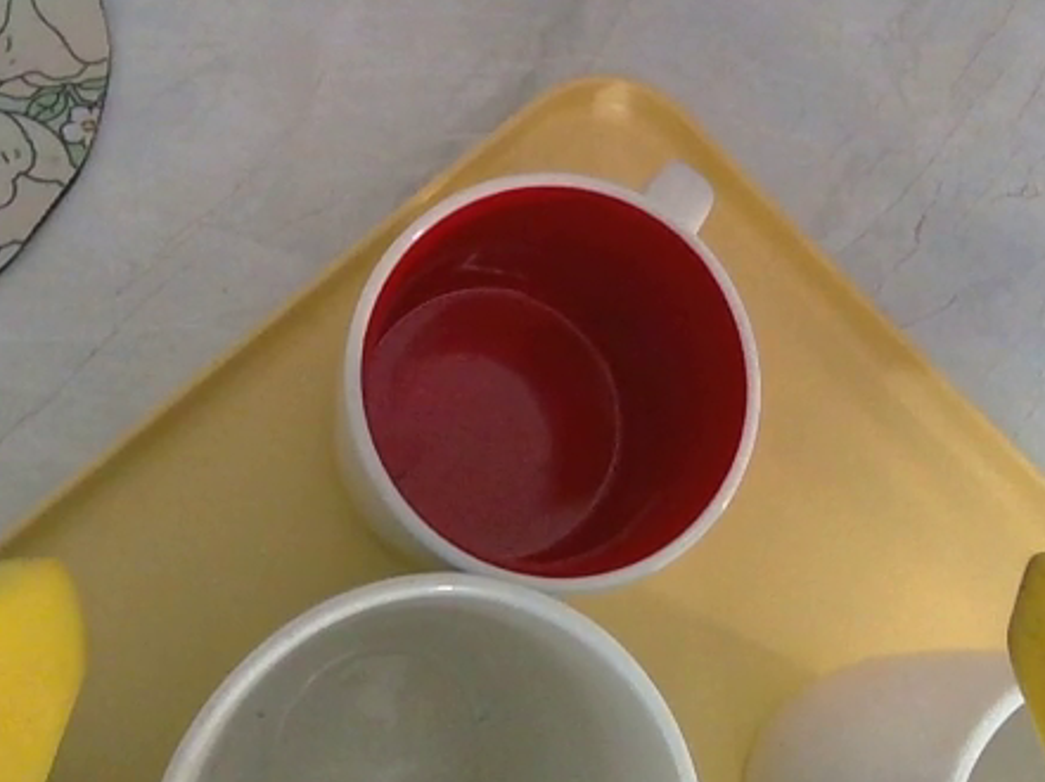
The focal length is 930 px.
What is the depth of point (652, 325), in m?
0.229
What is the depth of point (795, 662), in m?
0.257
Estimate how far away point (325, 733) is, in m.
0.218
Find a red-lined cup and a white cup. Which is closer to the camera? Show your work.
Red-lined cup: pixel (548, 418), depth ≈ 25.5 cm
White cup: pixel (460, 697), depth ≈ 22.7 cm
Comparison: 22.7 < 25.5
Answer: white cup
